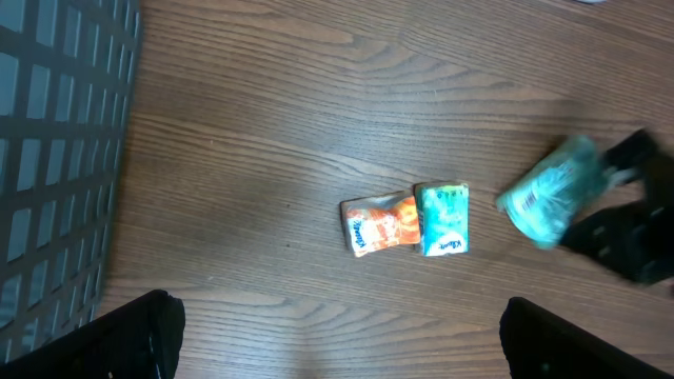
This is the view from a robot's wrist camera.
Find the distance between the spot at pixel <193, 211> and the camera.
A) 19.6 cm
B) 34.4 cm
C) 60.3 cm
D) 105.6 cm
B
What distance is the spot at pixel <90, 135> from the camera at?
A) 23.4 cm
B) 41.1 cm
A
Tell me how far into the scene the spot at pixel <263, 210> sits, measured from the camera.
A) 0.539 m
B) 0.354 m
B
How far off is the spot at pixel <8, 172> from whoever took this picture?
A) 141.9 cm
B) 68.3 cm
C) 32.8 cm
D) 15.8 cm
D
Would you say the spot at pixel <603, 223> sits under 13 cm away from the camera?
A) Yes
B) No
B
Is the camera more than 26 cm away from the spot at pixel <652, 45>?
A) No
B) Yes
B
